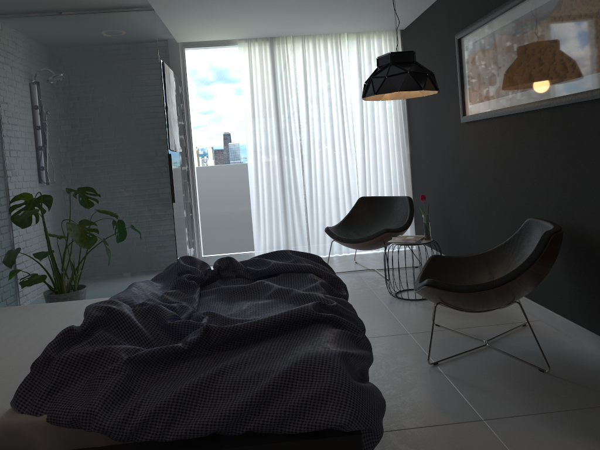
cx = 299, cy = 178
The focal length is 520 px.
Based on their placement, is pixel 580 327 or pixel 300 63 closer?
pixel 580 327

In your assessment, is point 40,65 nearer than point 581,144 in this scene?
No

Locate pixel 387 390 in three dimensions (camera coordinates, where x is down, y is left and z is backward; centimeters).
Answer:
(102, -42, -251)

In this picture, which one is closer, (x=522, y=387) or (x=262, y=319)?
(x=262, y=319)

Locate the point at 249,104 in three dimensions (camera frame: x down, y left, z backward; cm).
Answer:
(-83, 57, -578)

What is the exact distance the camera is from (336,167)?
5.81m

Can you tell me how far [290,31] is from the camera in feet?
17.9

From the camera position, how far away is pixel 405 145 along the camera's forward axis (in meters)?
5.90

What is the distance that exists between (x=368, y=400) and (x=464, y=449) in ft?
2.13

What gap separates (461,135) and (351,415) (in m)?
3.28

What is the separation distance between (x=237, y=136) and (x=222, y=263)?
324 cm

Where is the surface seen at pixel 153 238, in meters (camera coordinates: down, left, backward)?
(0.53, 1.30, -4.60)

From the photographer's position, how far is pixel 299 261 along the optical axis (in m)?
2.73

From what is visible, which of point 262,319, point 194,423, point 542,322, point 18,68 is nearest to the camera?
point 194,423

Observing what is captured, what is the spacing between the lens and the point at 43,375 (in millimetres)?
1654

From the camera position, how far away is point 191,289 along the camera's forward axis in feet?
8.36

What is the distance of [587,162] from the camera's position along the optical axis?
8.90ft

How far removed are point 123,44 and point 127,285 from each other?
2.12 m

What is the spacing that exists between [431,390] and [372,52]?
164 inches

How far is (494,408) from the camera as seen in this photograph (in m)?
2.26

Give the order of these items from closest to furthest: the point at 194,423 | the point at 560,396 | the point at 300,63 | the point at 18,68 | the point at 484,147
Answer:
the point at 194,423, the point at 560,396, the point at 484,147, the point at 18,68, the point at 300,63

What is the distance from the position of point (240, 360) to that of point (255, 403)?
18 centimetres

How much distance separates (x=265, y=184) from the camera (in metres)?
5.83
